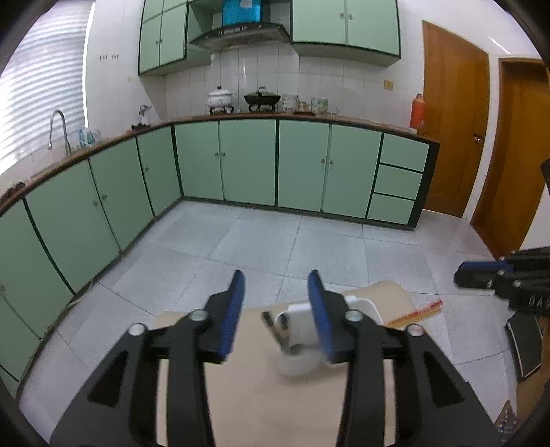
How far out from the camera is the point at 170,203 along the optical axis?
1763 mm

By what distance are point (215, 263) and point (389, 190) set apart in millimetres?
1338

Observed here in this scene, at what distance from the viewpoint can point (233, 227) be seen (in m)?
1.583

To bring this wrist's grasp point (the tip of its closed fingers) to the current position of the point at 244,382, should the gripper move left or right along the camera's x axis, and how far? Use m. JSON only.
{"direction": "left", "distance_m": 0.054}

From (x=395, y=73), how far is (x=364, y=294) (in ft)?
6.468

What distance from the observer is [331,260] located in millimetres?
1284

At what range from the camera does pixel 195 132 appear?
60.86 inches

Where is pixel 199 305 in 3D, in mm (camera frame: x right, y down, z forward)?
(-396, 416, 977)

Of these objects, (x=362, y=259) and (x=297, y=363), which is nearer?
(x=297, y=363)

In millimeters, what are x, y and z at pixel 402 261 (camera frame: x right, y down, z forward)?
(871, 256, 1256)

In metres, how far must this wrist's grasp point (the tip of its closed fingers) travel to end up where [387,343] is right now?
0.081

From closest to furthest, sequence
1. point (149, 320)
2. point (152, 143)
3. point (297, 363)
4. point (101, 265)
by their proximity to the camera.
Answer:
point (297, 363), point (149, 320), point (101, 265), point (152, 143)

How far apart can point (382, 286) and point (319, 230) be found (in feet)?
3.630

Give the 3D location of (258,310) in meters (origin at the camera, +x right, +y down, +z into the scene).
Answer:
(-0.037, 0.178, 0.412)

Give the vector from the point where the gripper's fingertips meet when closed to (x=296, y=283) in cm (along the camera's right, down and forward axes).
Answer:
(11.1, 28.7, 100.4)

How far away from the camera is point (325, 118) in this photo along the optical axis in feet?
4.183

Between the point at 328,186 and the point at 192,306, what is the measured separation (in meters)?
1.225

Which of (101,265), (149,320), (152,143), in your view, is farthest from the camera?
(152,143)

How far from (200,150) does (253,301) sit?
129.0cm

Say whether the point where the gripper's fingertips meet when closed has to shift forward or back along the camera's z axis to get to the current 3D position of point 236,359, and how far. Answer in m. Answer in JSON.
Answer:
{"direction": "forward", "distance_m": 0.186}

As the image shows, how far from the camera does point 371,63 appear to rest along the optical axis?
131.3cm

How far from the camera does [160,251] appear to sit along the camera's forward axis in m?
1.309

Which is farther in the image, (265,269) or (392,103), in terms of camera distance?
(392,103)

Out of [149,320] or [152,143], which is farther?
[152,143]

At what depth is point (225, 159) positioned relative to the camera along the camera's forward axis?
1620mm

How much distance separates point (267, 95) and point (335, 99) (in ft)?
2.128

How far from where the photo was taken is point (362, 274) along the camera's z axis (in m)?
1.179
